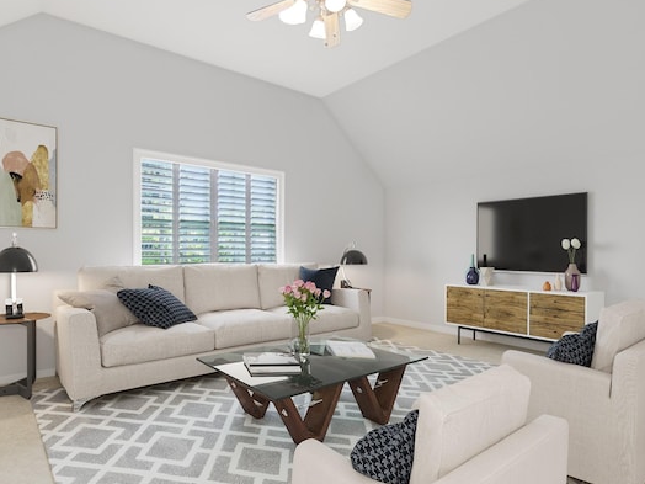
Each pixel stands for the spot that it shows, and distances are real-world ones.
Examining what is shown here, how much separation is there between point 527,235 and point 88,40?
4.92m

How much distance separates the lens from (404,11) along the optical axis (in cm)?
261

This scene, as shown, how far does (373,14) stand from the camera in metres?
3.72

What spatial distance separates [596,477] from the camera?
1.95 meters

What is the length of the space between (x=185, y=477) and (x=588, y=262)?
167 inches

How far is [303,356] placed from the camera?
283 centimetres

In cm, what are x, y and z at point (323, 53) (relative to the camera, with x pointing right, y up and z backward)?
(1, 195, -455)

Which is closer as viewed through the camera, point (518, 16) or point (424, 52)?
point (518, 16)

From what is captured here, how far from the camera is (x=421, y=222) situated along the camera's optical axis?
618cm

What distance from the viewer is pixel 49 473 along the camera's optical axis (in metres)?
2.27

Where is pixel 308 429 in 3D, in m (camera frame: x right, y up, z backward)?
(-0.08, -1.10, -2.57)

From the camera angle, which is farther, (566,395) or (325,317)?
(325,317)

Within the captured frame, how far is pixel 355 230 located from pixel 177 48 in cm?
322

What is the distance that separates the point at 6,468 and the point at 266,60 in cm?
408

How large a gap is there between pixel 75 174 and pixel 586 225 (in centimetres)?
504

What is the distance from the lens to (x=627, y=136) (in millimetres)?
4104

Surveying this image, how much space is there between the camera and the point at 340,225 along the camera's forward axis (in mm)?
6169

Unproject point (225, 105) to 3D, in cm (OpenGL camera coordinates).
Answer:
(-111, 157, -508)

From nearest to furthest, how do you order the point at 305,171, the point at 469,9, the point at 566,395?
the point at 566,395
the point at 469,9
the point at 305,171

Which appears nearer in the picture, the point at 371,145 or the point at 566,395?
the point at 566,395

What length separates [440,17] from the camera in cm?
374

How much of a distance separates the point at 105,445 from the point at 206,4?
3295mm

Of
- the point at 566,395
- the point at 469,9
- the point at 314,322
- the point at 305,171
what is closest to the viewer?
the point at 566,395
